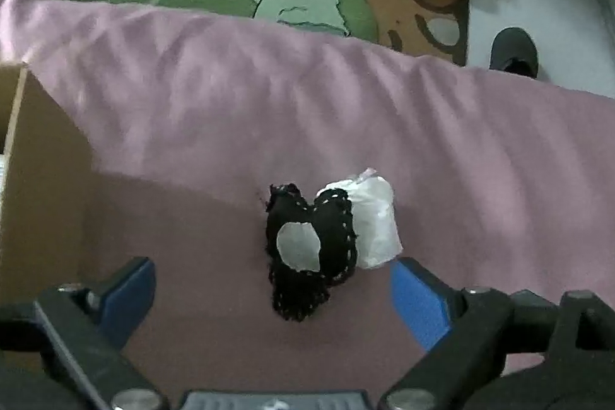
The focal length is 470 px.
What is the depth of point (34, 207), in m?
0.154
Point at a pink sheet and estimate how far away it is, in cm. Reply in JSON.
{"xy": [532, 174], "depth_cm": 26.6}
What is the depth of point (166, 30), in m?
0.268
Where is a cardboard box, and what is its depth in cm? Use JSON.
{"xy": [40, 136], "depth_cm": 16.2}
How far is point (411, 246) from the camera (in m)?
0.240
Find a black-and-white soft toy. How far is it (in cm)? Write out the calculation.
Pixel: (311, 246)
Edges: (311, 202), (311, 313)
Apparent span = 313 - 202 = 111 px
True span ≈ 5.3 cm
Depth = focal length × true span / apparent span = 470 × 5.3 / 111 = 22.4 cm
